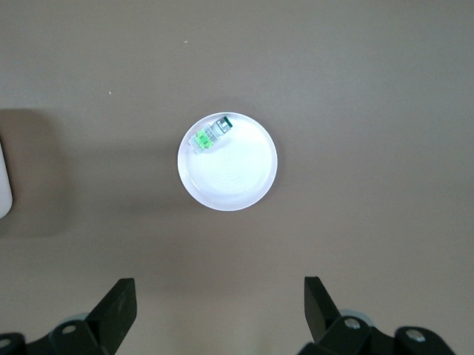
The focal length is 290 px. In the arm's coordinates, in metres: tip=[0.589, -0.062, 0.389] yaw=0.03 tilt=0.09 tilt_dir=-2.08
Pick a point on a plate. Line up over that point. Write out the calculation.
Plate: pixel (229, 177)
Going straight down, the gripper lands at: (240, 171)
Offset right in the picture ~ -0.019 m
Offset up in the picture ~ -0.010 m
Picture right, in the arm's axes = (cos(yaw), sin(yaw)) = (cos(0.03), sin(0.03)) = (1.000, 0.030)
Picture up, in the arm's axes = (-sin(yaw), cos(yaw)) = (-0.030, 1.000)
Move = offset right * picture right + offset up * picture up = -0.019 * (1.000, 0.030) + (-0.010) * (-0.030, 1.000) = (-0.019, -0.011) m
Goal = tip + move = (0.589, -0.062) + (-0.019, -0.011) = (0.570, -0.073) m
Length of the move = sqrt((-0.019)**2 + (-0.011)**2) = 0.022 m
Lined up before the move (within 0.02 m)? 0.022 >= 0.02, so no
